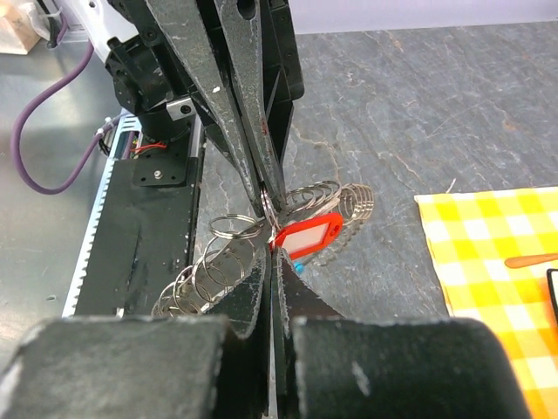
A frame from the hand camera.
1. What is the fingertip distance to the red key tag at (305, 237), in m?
The separation between the fingertips and the red key tag at (305, 237) measures 0.017 meters.
